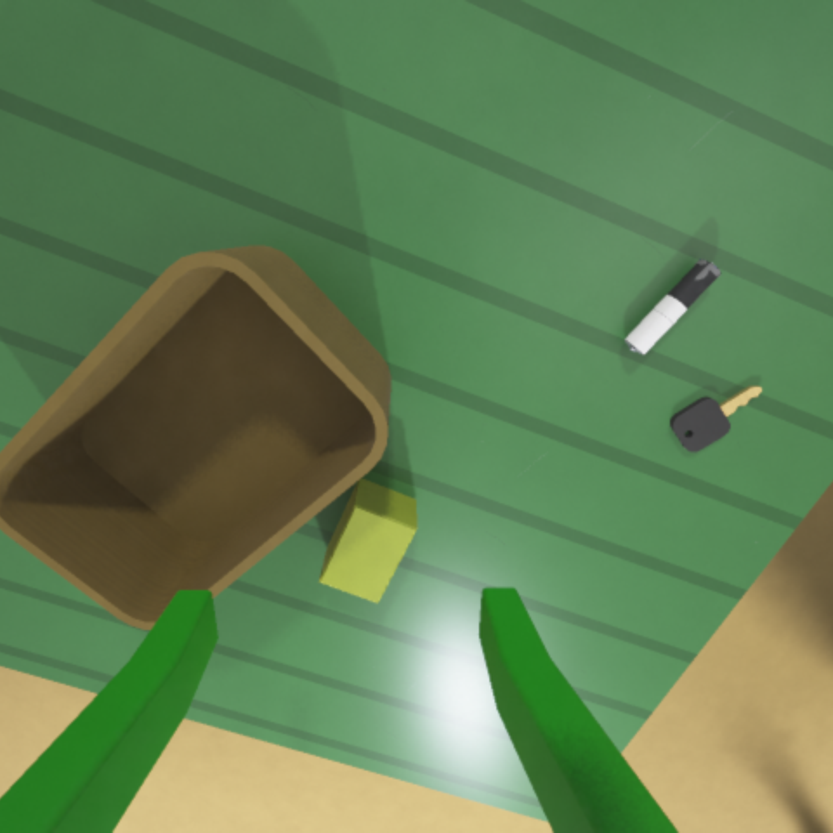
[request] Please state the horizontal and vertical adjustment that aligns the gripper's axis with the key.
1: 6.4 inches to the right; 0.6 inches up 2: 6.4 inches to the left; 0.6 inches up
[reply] 1
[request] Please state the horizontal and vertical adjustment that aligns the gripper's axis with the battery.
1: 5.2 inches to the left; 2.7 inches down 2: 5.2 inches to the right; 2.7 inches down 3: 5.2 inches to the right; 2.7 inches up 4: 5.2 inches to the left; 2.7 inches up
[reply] 3
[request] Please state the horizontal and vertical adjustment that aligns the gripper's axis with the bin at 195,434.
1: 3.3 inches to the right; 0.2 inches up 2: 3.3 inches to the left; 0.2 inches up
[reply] 2
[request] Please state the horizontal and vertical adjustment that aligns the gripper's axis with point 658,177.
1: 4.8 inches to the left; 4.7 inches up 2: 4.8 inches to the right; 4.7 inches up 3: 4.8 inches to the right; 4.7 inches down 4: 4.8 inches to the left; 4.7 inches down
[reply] 2
